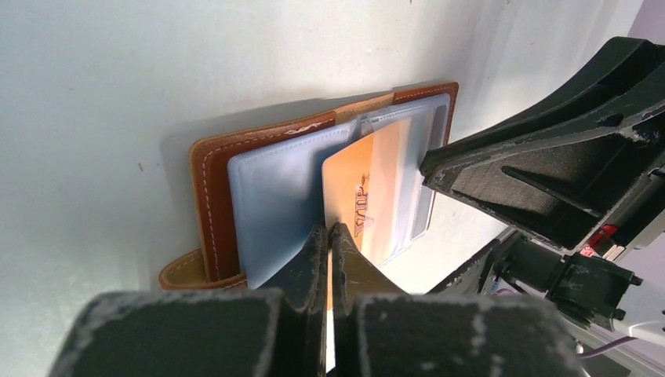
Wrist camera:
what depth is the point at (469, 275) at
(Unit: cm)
41.1
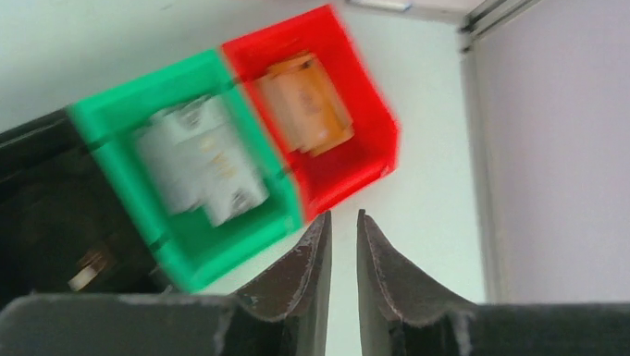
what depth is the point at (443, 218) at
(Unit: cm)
48.2
